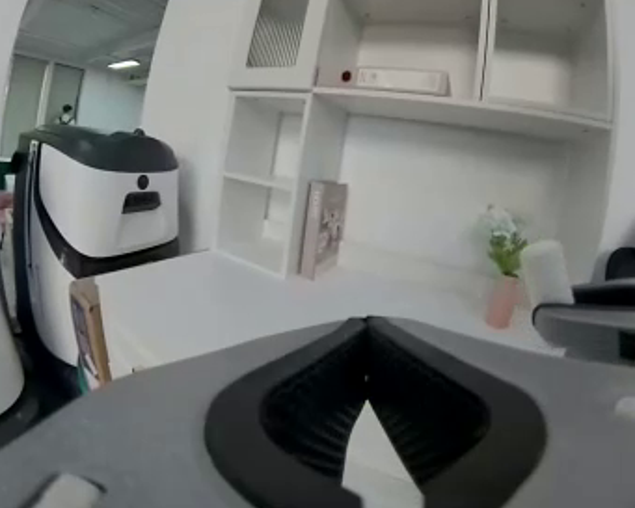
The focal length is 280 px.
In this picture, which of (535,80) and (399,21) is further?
(399,21)

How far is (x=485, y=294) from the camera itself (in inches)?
30.56

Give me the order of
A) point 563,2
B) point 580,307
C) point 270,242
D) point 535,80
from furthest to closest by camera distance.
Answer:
point 270,242
point 535,80
point 563,2
point 580,307

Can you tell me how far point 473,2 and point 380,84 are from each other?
362 mm

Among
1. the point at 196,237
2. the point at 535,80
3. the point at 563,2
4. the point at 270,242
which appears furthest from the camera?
the point at 196,237

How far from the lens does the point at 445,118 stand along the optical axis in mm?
616

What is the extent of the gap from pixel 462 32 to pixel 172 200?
125.7cm

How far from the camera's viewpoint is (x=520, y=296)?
2.290 ft

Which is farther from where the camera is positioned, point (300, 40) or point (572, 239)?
point (300, 40)

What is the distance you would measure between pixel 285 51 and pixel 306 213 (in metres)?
0.453

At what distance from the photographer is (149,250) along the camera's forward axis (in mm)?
1113

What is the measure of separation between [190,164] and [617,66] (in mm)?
1575

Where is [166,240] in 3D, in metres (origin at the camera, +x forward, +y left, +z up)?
(1.177, 0.642, 0.034)

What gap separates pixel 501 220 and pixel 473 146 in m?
0.288

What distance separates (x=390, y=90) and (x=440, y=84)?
11.5cm

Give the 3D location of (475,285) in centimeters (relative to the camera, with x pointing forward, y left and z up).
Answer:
(78.5, -47.2, -11.5)

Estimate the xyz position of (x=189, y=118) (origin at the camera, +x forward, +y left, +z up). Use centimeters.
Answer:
(123.0, 64.8, 62.2)

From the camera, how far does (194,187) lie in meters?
1.288

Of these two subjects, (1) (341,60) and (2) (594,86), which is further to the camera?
(1) (341,60)

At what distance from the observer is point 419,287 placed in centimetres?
83.2

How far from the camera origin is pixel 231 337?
55.5cm

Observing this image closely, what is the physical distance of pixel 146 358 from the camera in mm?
556

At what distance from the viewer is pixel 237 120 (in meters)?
0.791
